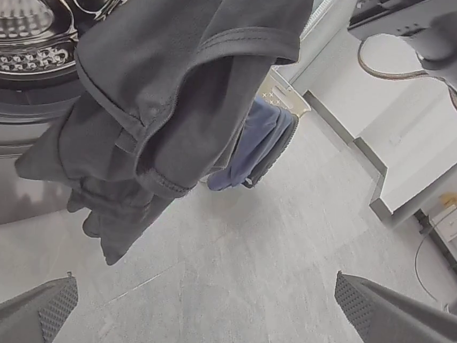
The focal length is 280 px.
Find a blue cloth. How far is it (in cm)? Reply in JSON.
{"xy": [267, 121], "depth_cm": 72.4}
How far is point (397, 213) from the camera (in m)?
1.54
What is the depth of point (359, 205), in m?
1.60
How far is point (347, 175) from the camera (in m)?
1.83
